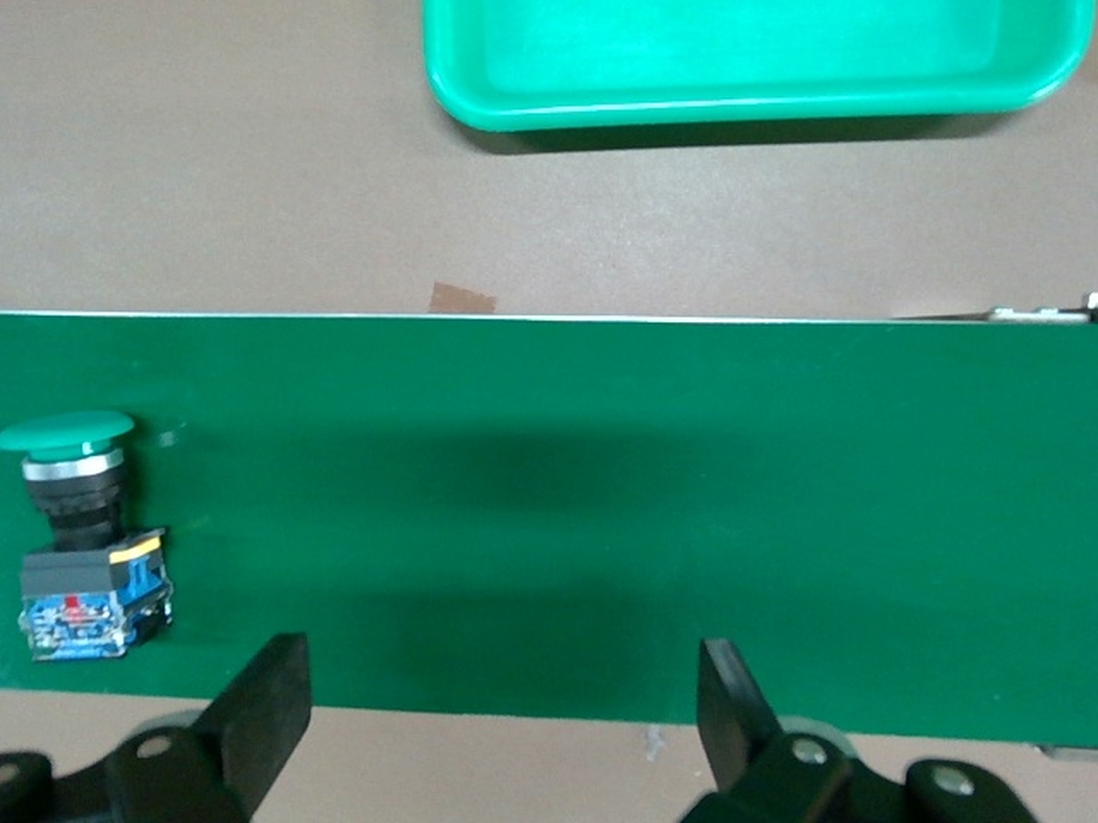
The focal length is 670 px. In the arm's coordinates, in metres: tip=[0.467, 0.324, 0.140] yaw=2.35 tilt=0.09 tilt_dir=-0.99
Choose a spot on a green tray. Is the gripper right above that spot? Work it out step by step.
Green tray: at (505, 515)
Going straight down, the gripper lands at: (539, 560)
Offset right in the image: about -0.012 m
Offset up in the image: about 0.016 m
Image right, in the arm's axes = (cos(yaw), sin(yaw)) = (cos(2.35), sin(2.35)) = (-0.703, 0.711)
Image up, in the arm's axes = (-sin(yaw), cos(yaw)) = (-0.711, -0.703)
Move = offset right * image right + offset up * image up = -0.012 * (-0.703, 0.711) + 0.016 * (-0.711, -0.703) = (-0.003, -0.020) m
Target = tip + move = (0.467, 0.324) + (-0.003, -0.020) = (0.464, 0.304) m
Distance to move = sqrt((-0.003)^2 + (-0.020)^2) = 0.02022 m
Lined up (within 0.02 m)? 0.02022 >= 0.02, so no
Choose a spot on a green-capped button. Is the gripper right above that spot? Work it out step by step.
Green-capped button: at (74, 436)
Going straight down, the gripper lands at: (539, 560)
Offset right in the image: about -0.156 m
Offset up in the image: about 0.047 m
Image right, in the arm's axes = (cos(yaw), sin(yaw)) = (cos(2.35), sin(2.35)) = (-0.703, 0.711)
Image up, in the arm's axes = (-sin(yaw), cos(yaw)) = (-0.711, -0.703)
Move = offset right * image right + offset up * image up = -0.156 * (-0.703, 0.711) + 0.047 * (-0.711, -0.703) = (0.076, -0.144) m
Target = tip + move = (0.467, 0.324) + (0.076, -0.144) = (0.543, 0.180) m
Distance to move = sqrt(0.076^2 + (-0.144)^2) = 0.163 m
Lined up (within 0.02 m)? 0.163 >= 0.02, so no
